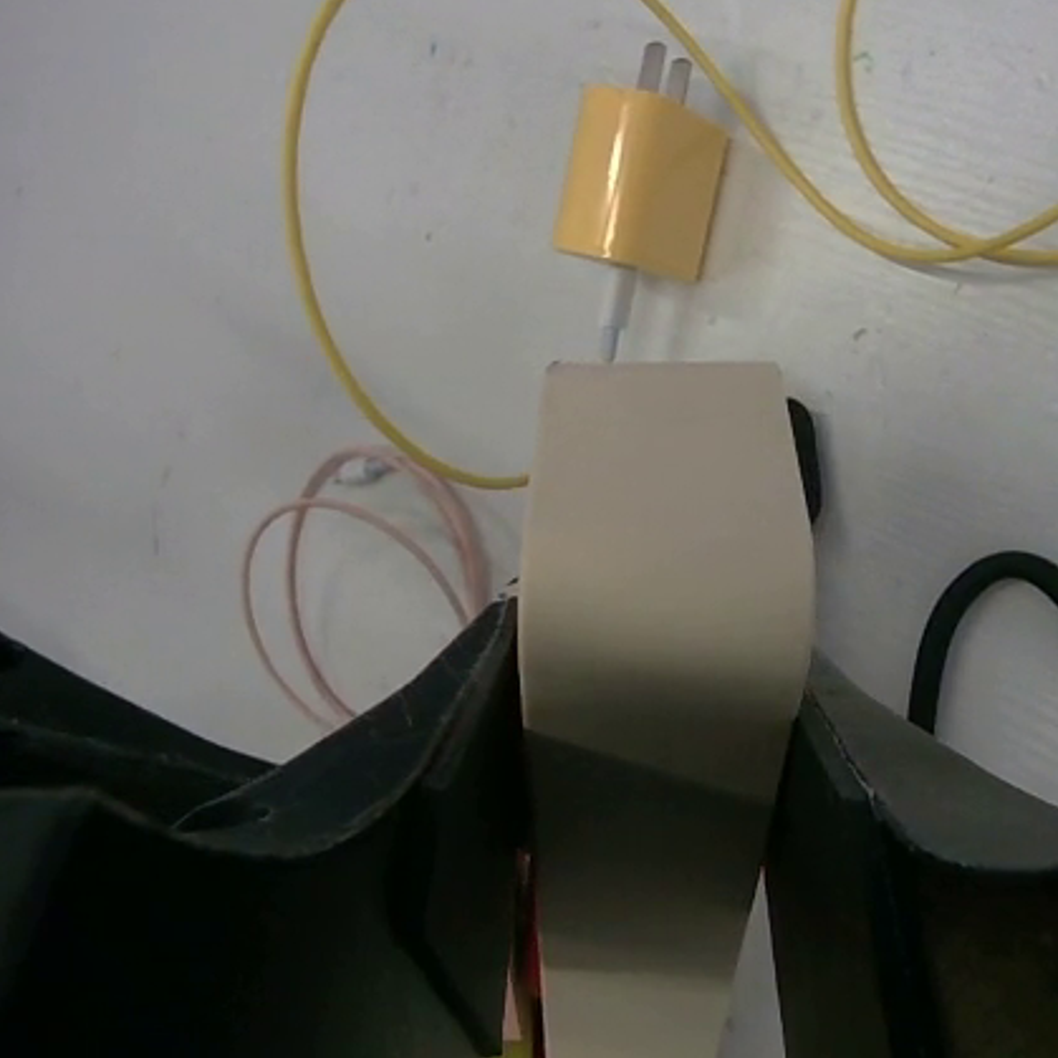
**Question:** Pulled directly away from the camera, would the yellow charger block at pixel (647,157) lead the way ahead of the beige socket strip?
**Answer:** Yes

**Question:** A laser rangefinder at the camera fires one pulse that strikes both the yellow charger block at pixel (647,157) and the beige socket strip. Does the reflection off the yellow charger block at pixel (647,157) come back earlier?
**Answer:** No

